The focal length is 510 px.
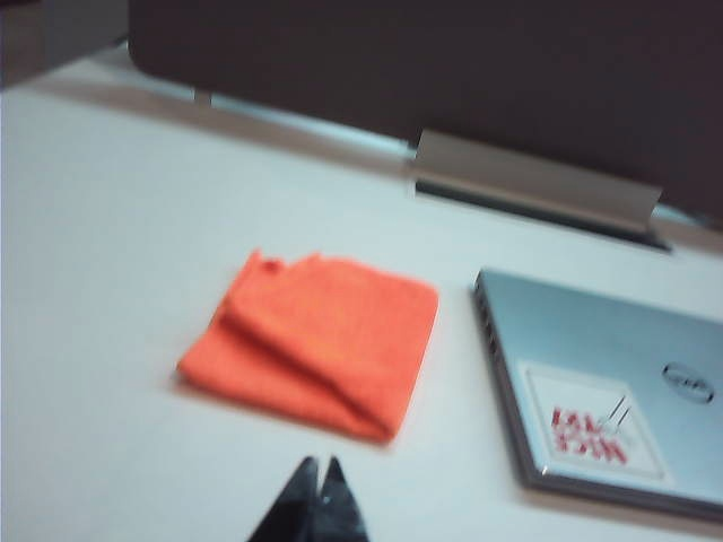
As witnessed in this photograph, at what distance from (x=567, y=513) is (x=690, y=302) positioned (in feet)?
1.31

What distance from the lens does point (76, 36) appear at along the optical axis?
114.44 inches

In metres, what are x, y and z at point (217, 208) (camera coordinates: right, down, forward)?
(-0.154, -0.064, 0.514)

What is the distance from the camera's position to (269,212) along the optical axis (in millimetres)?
533

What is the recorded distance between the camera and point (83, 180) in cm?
49.6

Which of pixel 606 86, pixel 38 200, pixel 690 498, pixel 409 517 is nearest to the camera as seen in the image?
pixel 409 517

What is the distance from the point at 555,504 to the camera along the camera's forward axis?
1.034 ft

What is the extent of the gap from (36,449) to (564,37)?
709 millimetres

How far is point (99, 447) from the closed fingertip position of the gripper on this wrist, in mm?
231

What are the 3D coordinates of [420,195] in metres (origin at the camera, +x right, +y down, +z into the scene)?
(0.065, -0.101, 0.673)

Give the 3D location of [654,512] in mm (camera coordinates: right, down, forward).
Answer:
(181, 153, 328)

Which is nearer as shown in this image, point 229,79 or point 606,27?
point 606,27

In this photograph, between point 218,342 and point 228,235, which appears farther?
point 228,235

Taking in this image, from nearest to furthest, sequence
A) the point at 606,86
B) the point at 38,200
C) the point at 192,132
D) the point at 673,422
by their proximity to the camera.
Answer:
1. the point at 673,422
2. the point at 38,200
3. the point at 192,132
4. the point at 606,86

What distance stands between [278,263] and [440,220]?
10.09 inches

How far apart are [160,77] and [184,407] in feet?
1.92

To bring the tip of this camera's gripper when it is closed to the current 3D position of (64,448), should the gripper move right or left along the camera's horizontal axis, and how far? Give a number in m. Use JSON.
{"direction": "left", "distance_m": 0.151}

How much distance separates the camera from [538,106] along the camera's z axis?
0.72 m

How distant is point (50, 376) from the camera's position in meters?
0.30

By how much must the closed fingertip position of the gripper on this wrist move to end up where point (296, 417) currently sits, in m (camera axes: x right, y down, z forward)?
(-0.037, 0.053, 0.225)

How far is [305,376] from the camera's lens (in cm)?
33.4

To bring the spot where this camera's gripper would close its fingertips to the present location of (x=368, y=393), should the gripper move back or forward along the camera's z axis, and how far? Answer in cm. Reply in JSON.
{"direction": "forward", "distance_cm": 23.0}

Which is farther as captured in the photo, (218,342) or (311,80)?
(311,80)

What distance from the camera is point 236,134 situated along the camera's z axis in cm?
68.9

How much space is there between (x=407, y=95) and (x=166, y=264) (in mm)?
447

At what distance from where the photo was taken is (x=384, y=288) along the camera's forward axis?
17.11 inches

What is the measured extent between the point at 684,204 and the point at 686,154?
8.7 cm
